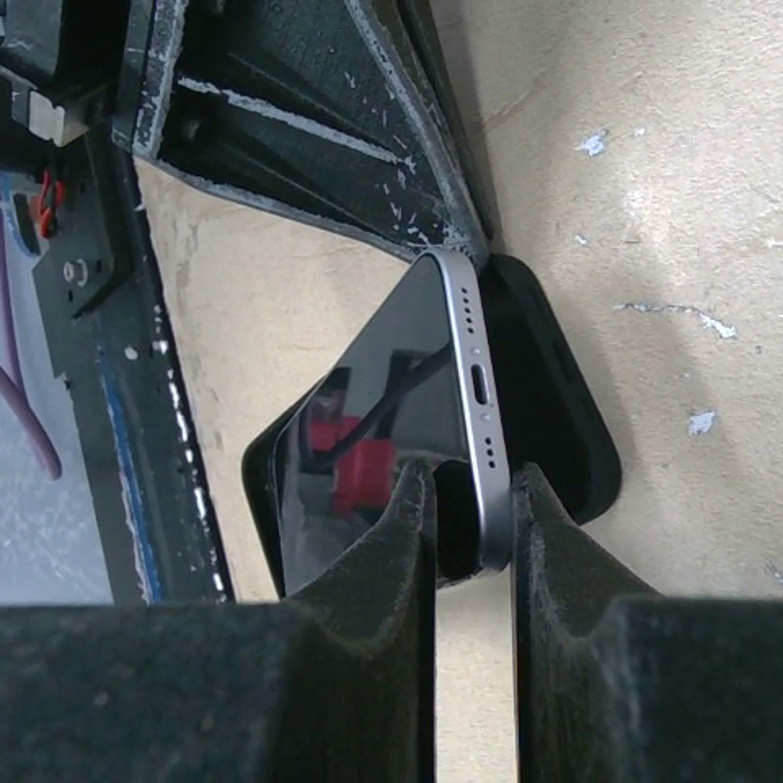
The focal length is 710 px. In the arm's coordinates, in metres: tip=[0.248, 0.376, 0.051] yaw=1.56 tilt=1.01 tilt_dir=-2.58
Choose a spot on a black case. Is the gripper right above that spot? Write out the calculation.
Black case: pixel (550, 408)
Where the gripper would land: (563, 455)
Offset right in the picture ≈ -0.004 m
Offset up in the picture ≈ 0.012 m
Picture right, in the arm's axes = (cos(yaw), sin(yaw)) = (cos(1.56), sin(1.56)) = (0.011, 1.000)
Picture up, in the arm's axes = (-sin(yaw), cos(yaw)) = (-1.000, 0.011)
Move = offset right × picture right + offset up × picture up = -0.004 × (0.011, 1.000) + 0.012 × (-1.000, 0.011) = (-0.012, -0.004) m
Goal = tip + move = (0.248, 0.376) + (-0.012, -0.004) = (0.236, 0.372) m
Length of the move = √((-0.012)² + (-0.004)²) = 0.013 m
Lined up (within 0.02 m)? 0.013 < 0.02, so yes
